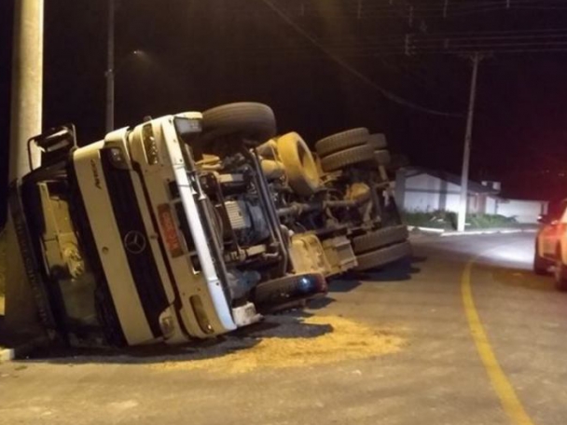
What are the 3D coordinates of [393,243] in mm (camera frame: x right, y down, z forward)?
(2030, 580, 15949)

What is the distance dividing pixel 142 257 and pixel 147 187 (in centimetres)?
71

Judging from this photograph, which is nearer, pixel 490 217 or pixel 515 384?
pixel 515 384

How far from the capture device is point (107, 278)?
899 centimetres

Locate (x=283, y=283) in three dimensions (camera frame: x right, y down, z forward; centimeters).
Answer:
(0, 80, 967)

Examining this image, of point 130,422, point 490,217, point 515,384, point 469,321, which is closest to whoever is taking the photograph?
point 130,422

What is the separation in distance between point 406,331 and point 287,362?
2.54 m

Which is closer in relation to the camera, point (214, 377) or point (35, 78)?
point (214, 377)

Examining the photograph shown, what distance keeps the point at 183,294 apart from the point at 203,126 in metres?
2.17

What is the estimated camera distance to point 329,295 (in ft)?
47.9

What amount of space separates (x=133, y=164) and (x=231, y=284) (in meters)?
1.72

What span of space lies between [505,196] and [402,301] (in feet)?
223

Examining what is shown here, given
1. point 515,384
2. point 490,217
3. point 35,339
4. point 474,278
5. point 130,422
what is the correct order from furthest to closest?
point 490,217, point 474,278, point 35,339, point 515,384, point 130,422

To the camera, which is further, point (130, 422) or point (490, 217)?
point (490, 217)

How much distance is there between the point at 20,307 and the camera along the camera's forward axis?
1013 centimetres

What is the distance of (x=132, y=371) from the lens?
8453 mm

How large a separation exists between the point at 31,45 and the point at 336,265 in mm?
6206

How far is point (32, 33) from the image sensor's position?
10407 millimetres

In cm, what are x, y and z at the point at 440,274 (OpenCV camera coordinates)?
(345, 136, 1886)

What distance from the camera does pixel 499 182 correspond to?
79.4 m

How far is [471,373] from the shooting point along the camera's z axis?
8.53 metres

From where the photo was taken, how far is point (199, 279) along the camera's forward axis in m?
8.65

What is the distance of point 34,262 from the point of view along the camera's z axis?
9.39m
